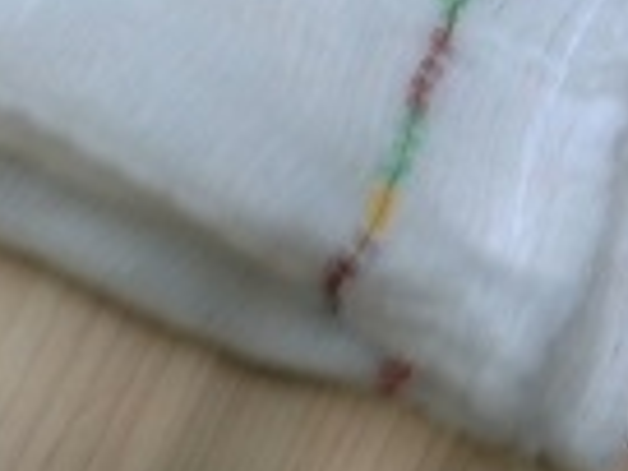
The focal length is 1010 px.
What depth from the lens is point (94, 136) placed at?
11.9cm

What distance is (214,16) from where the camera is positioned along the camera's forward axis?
0.418ft

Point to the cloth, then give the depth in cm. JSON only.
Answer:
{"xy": [265, 34], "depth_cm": 12.9}

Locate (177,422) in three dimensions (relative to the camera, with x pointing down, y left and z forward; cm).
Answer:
(2.5, 1.9, 13.3)

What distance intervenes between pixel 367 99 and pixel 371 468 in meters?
0.048

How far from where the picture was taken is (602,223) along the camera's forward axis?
136 mm

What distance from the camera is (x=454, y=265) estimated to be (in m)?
0.122

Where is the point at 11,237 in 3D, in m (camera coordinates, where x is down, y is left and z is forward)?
(0.000, 0.043, 0.138)

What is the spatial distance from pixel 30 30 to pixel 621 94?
77 millimetres

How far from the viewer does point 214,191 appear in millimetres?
118

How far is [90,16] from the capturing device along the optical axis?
12.3cm

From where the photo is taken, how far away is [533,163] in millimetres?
131

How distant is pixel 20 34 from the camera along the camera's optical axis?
12.0 cm
